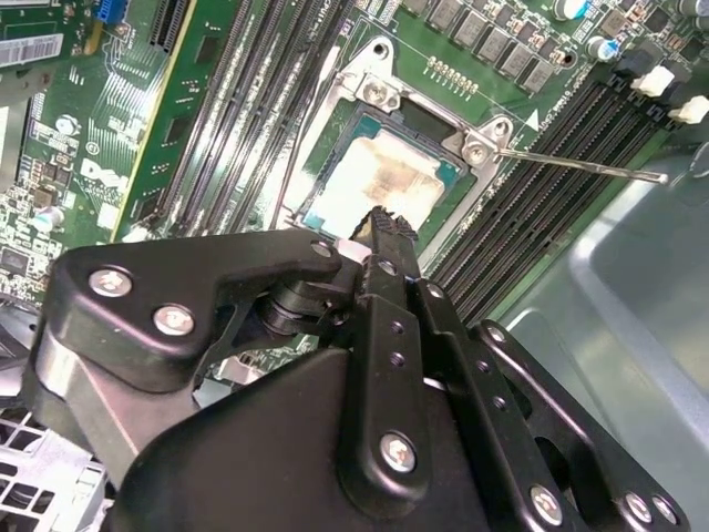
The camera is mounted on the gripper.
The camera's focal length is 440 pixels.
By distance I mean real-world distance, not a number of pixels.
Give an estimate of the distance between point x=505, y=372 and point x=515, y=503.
They're about 1.9 in apart.
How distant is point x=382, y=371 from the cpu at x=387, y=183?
Looks like 4.4 in.
